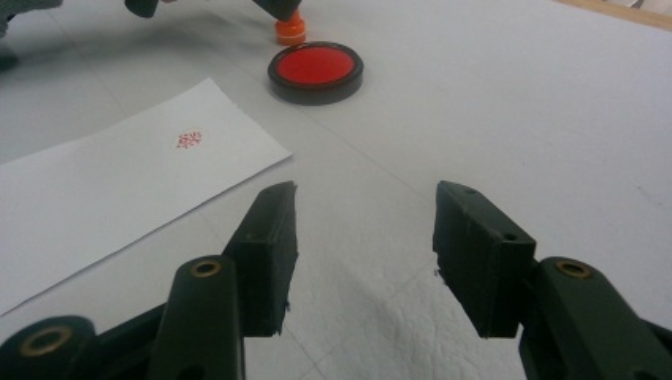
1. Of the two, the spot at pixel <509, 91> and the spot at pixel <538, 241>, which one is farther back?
The spot at pixel <509, 91>.
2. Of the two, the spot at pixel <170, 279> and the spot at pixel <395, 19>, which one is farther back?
The spot at pixel <395, 19>.
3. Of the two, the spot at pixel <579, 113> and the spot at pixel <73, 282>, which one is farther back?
The spot at pixel <579, 113>.
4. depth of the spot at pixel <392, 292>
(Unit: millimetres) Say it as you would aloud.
One hundred forty-two millimetres.
